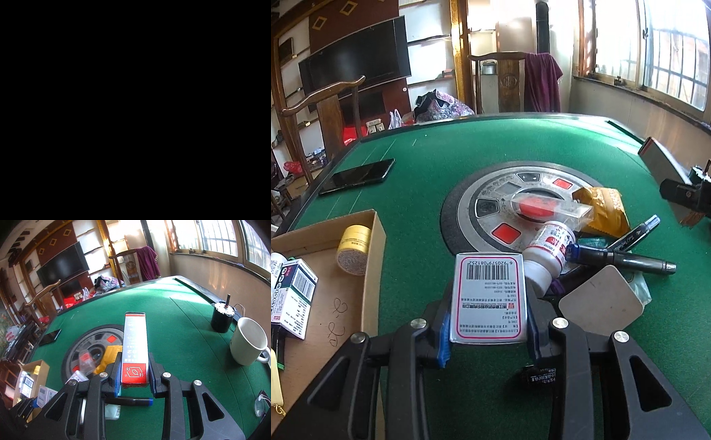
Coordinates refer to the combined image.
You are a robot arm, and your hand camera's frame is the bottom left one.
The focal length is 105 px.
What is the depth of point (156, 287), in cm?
46.6
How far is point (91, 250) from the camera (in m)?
1.45
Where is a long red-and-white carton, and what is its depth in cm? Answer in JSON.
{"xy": [135, 345], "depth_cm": 11.3}
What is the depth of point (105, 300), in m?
0.49
